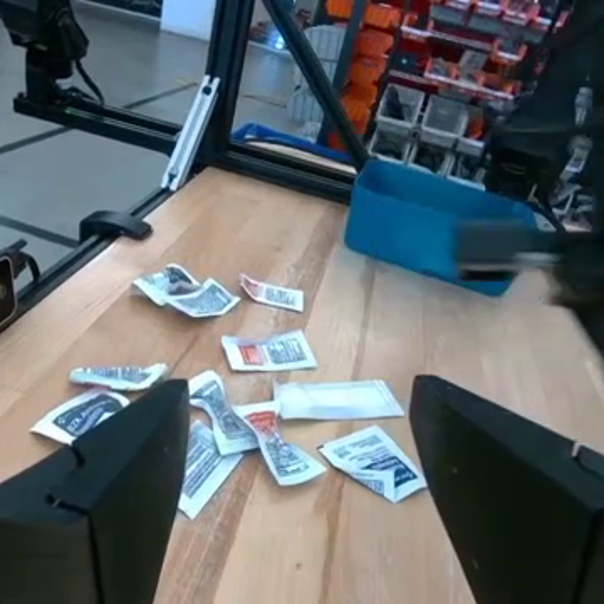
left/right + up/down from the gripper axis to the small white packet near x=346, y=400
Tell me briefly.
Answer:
About 2.1 inches right and 5.2 inches down.
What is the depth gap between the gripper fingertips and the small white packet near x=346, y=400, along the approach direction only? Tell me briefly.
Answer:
The small white packet near x=346, y=400: 8.6 inches.
